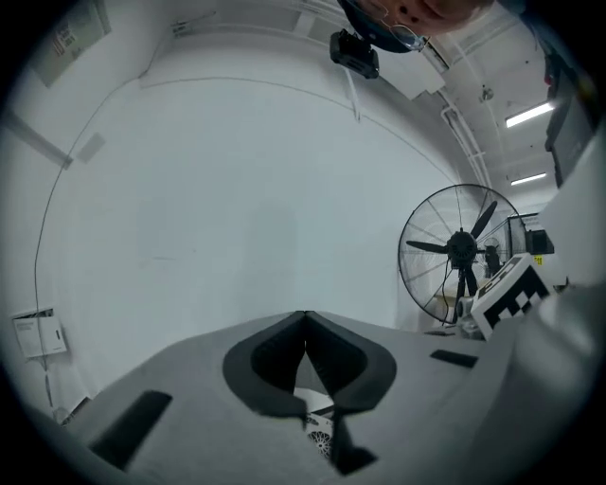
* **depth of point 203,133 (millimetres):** 526
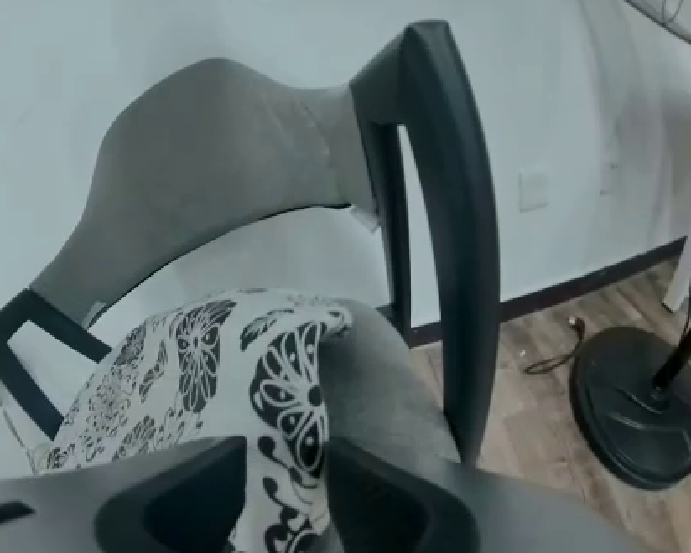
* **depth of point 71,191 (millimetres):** 375
